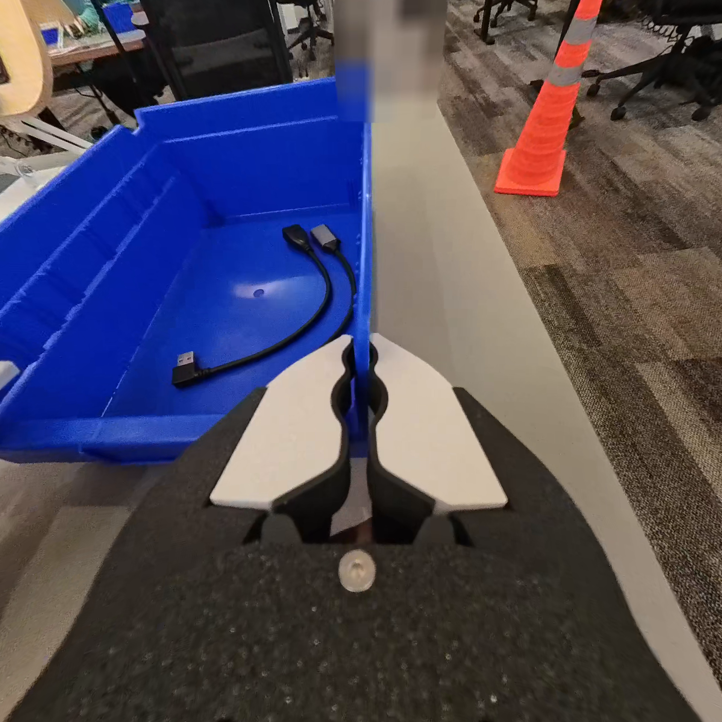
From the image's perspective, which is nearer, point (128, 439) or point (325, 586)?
point (325, 586)

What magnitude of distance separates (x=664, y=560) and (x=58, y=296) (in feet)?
3.71

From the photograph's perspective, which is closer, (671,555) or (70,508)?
(70,508)

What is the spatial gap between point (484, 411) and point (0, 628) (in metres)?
0.25

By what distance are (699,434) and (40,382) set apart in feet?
4.24

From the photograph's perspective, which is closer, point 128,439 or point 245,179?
point 128,439

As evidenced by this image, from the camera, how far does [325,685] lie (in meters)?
0.04

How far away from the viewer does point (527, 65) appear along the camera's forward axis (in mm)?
2501

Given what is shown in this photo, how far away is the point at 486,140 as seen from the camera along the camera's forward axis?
74.30 inches

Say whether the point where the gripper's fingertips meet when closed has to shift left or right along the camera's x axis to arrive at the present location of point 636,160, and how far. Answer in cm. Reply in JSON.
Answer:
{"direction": "right", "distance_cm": 142.0}

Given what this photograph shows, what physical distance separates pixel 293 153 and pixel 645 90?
9.831ft

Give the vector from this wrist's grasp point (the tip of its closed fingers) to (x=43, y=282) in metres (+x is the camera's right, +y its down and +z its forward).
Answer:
(-0.194, -0.039, 0.042)

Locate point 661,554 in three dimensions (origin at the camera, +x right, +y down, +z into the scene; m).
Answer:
(0.691, 0.446, 0.696)

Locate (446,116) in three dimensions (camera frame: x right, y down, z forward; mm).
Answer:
(612, -1747, 2166)

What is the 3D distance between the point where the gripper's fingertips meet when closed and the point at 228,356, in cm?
13.0

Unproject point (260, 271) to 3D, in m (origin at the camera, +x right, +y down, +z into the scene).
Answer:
(-0.093, -0.083, 0.281)

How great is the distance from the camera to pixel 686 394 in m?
0.88

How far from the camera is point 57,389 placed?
0.18 metres

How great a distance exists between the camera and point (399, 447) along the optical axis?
0.08 metres

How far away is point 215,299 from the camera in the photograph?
26.6 cm

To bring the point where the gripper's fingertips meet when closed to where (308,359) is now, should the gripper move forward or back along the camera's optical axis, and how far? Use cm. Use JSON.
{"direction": "back", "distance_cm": 3.6}

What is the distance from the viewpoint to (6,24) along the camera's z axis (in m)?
0.26

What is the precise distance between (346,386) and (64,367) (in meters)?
0.20

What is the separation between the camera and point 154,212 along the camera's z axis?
26.9cm

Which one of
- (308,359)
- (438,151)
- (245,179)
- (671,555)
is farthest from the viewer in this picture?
(671,555)

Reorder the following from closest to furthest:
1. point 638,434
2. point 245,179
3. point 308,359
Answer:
point 308,359 → point 245,179 → point 638,434

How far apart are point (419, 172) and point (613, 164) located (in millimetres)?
1916
